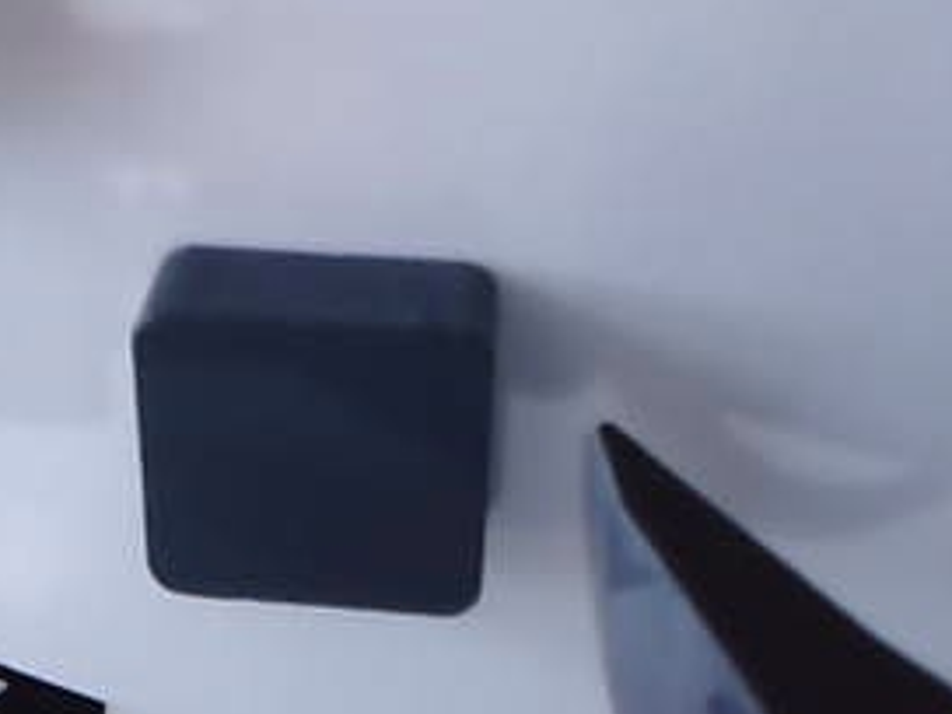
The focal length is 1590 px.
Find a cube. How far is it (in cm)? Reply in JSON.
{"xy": [316, 425], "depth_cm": 13.4}
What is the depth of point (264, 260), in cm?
14.1
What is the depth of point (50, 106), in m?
0.137
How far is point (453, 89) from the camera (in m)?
0.134
